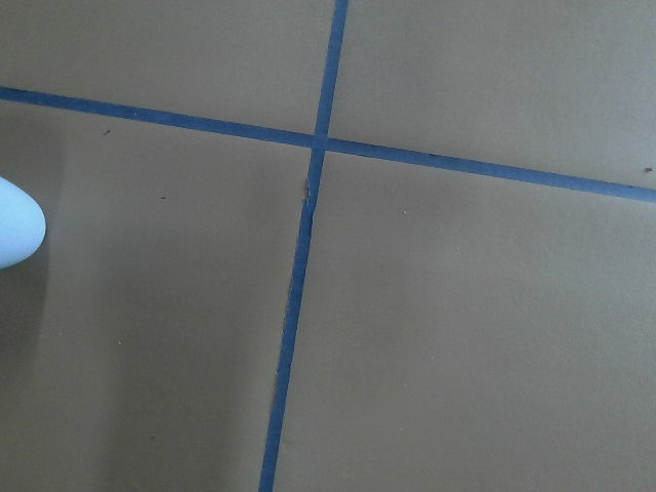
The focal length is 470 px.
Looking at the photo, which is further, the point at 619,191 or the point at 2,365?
the point at 619,191

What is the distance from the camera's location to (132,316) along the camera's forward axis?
13.86 inches

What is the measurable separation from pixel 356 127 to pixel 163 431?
27.0cm

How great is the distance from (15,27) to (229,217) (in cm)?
21.8

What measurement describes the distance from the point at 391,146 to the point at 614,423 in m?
0.28

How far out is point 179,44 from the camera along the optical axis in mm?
363

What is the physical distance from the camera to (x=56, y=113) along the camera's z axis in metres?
0.36

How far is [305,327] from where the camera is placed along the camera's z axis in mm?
358

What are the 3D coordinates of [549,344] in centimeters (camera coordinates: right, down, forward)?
(17.0, 7.8, 36.6)

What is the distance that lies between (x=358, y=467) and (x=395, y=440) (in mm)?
34

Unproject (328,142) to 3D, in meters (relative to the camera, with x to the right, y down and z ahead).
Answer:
(-0.001, -0.078, 0.365)

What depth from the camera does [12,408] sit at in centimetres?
34.5

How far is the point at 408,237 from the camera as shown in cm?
36.5

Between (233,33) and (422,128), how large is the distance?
6.46 inches

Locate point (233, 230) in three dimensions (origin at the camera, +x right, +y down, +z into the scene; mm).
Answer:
(-73, -11, 358)

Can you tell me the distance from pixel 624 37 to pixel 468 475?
36.7 centimetres

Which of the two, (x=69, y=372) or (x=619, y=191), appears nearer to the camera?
(x=69, y=372)

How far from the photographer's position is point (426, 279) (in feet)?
1.19

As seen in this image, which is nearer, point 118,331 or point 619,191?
point 118,331

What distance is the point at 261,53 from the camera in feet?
1.20

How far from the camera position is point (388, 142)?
1.204 feet
